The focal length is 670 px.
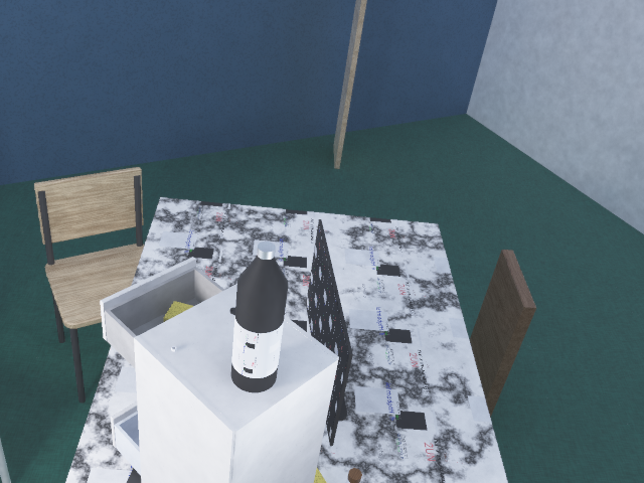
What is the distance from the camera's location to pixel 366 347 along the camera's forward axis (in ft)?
7.044

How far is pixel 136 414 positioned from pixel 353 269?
1.027m

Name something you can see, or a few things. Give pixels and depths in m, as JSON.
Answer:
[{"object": "bottle", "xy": [259, 322], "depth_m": 1.156}]

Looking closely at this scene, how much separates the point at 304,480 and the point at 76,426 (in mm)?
1518

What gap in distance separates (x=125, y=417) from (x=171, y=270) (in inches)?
16.81

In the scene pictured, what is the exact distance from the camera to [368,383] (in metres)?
2.024

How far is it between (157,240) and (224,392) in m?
1.302

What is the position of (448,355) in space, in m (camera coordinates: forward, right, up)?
(2.166, 0.402, -0.364)

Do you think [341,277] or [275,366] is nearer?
[275,366]

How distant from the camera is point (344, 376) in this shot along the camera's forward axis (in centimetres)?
155.4

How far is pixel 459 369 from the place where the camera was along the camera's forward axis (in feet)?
6.962

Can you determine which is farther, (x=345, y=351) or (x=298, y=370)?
(x=345, y=351)

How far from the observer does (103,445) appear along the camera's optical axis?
172.9 centimetres

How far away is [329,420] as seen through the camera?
171.1 cm

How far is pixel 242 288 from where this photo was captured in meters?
1.137

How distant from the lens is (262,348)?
119.5 cm

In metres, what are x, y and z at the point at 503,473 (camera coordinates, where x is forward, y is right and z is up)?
(1.829, 0.487, -0.623)

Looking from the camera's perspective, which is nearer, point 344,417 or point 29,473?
point 344,417
